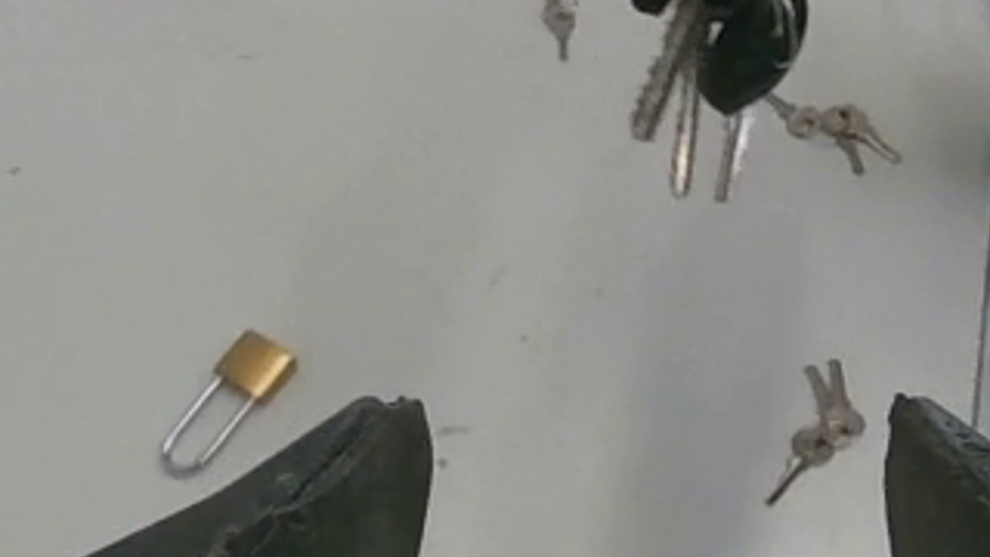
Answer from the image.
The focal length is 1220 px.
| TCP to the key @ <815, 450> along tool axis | 8.3 in |
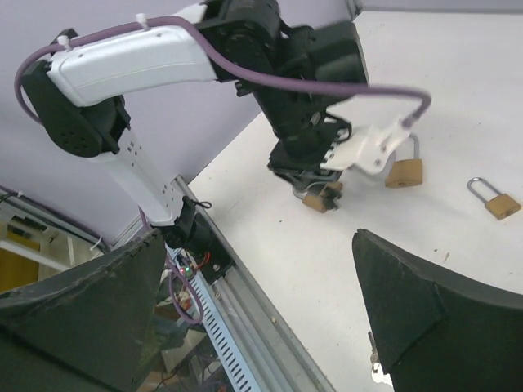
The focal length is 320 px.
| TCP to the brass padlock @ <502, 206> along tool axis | 7.0 in |
